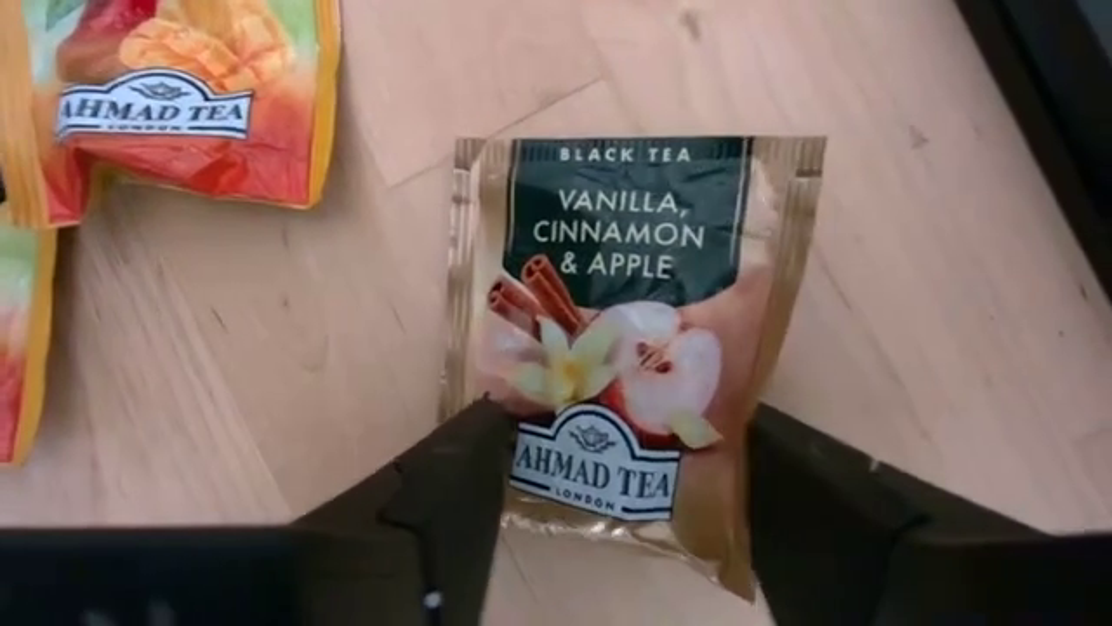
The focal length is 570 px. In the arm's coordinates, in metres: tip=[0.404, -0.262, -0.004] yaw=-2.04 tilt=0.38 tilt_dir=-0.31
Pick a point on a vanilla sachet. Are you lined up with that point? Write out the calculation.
Vanilla sachet: at (629, 339)
Spot straight below the gripper: (612, 412)
Gap right in the image ≈ 0.002 m
Gap up in the image ≈ 0.014 m
Image right, in the arm's axes = (cos(yaw), sin(yaw)) = (cos(-2.04), sin(-2.04)) = (-0.452, -0.892)
Image up, in the arm's axes = (-sin(yaw), cos(yaw)) = (0.892, -0.452)
Move = gap right * image right + gap up * image up = 0.002 * (-0.452, -0.892) + 0.014 * (0.892, -0.452) = (0.012, -0.008) m
Goal = tip + move = (0.404, -0.262) + (0.012, -0.008) = (0.416, -0.270) m
Distance to move = sqrt(0.012^2 + (-0.008)^2) = 0.014 m
Lined up (within 0.02 m)? 0.014 < 0.02, so yes
